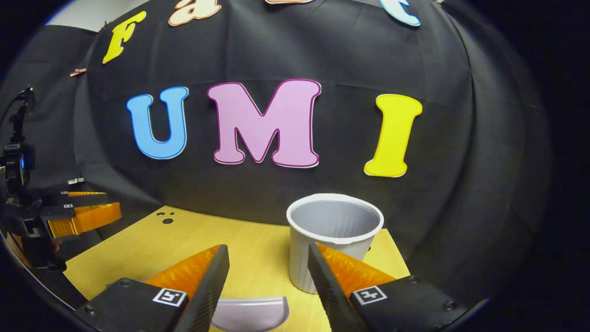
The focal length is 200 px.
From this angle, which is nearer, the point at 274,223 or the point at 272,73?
the point at 272,73

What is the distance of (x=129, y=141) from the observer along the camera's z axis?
0.611 metres

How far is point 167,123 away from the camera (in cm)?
57.3

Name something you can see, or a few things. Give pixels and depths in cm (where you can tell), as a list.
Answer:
- dustpan [249, 319]
- black cloth wall [272, 53]: 47.6 cm
- bin [335, 239]: 30.8 cm

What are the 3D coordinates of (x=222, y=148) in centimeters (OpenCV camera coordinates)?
(-24.3, -6.6, 60.8)

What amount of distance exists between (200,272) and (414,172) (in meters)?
0.697

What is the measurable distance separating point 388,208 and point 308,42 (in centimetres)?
69.9

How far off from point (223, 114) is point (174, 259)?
1.859ft

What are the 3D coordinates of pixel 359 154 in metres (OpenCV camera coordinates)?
(0.209, -0.039, 0.589)

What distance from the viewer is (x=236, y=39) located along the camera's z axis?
455mm

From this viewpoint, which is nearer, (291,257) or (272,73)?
(291,257)

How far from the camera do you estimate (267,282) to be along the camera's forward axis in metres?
0.431

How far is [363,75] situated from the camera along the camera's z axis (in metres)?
0.487

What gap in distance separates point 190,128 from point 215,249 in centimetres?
59.1

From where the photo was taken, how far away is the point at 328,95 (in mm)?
521

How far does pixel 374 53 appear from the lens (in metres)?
0.454

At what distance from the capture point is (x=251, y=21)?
430 millimetres
